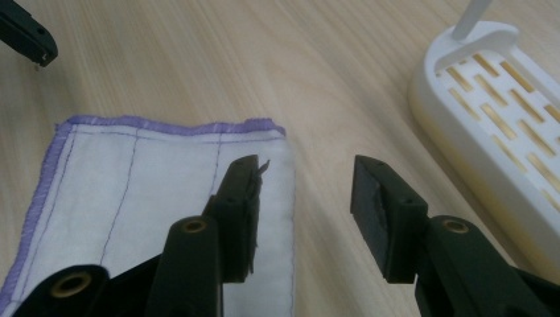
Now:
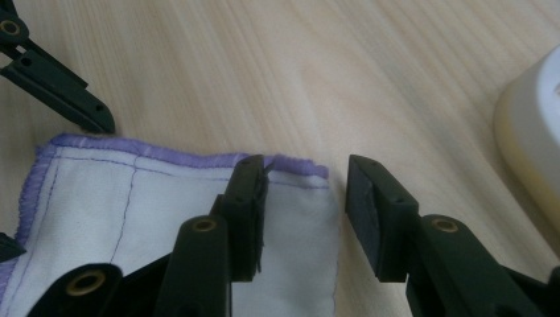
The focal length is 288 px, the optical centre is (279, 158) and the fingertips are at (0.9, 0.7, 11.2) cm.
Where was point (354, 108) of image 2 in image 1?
[306, 89]
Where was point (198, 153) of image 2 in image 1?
[187, 125]
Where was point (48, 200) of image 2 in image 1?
[65, 165]
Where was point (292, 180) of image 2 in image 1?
[257, 136]
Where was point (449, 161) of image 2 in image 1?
[376, 122]
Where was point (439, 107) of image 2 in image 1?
[368, 85]
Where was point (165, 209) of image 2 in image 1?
[160, 167]
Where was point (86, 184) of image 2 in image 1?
[96, 151]
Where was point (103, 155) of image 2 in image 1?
[111, 129]
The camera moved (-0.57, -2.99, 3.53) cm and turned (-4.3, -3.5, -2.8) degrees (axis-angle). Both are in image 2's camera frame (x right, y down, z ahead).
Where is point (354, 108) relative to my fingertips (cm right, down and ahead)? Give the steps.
Match in image 1: (306, 89)
Lens distortion: small
Without the rotation = (306, 89) rotated by (4.3, 3.5, 2.8) degrees = (329, 67)
Shift in y = 67 - 108 = -41 px
Pixels from centre = 67 - 158 = -91 px
Depth = (focal length × move down - pixels from centre × move ahead) / shift = (288 × (-2.99) - (-91) × 3.53) / (-41) = (-861.12 - (-321.23)) / (-41) = -539.89 / (-41) = 13.2 cm
Right of the camera = (x - centre x) × depth / focal length = (354 - 279) × 13.2 / 288 = 3.4 cm
Down from the camera = (y - centre y) × depth / focal length = (108 - 158) × 13.2 / 288 = -2.3 cm
Offset = (right, down, depth) - fingertips = (3.4, -2.3, 13.2) - (0.9, 0.7, 11.2) = (2.5, -3.0, 2.0) cm
Between the fingers? no
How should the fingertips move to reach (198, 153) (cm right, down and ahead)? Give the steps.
Match in image 1: (187, 125)
Lens distortion: small
Without the rotation = (187, 125) rotated by (4.3, 3.5, 2.8) degrees = (207, 100)
Shift in y = 100 - 153 = -53 px
Pixels from centre = 100 - 158 = -58 px
Depth = (focal length × move down - pixels from centre × move ahead) / shift = (288 × (-2.99) - (-58) × 3.53) / (-53) = (-861.12 - (-204.74)) / (-53) = -656.38 / (-53) = 12.4 cm
Right of the camera = (x - centre x) × depth / focal length = (198 - 279) × 12.4 / 288 = -3.5 cm
Down from the camera = (y - centre y) × depth / focal length = (153 - 158) × 12.4 / 288 = -0.2 cm
Offset = (right, down, depth) - fingertips = (-3.5, -0.2, 12.4) - (0.9, 0.7, 11.2) = (-4.4, -0.9, 1.2) cm
Between the fingers? maybe
